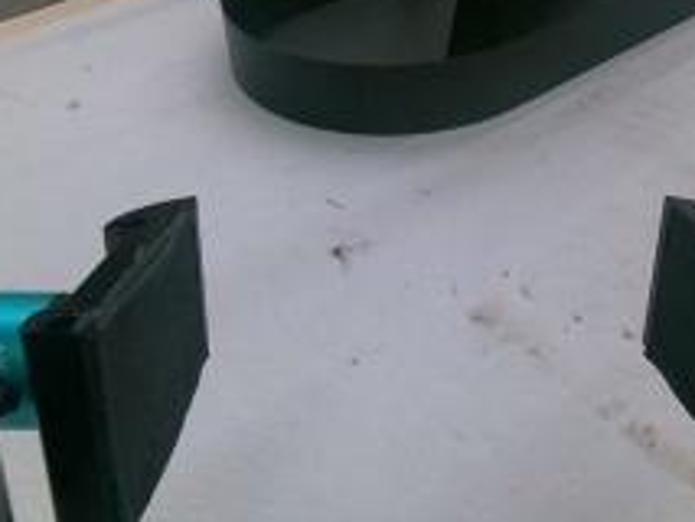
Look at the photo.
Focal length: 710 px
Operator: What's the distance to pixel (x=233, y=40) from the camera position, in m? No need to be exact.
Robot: 0.29 m
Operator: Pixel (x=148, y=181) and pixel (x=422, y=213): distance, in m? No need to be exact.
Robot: 0.10 m
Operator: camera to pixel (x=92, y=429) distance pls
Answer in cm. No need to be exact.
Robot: 8 cm
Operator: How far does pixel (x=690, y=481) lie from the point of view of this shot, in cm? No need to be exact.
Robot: 16 cm
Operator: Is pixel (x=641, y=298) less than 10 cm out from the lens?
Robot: No
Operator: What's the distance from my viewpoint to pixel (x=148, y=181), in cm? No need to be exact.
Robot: 27 cm
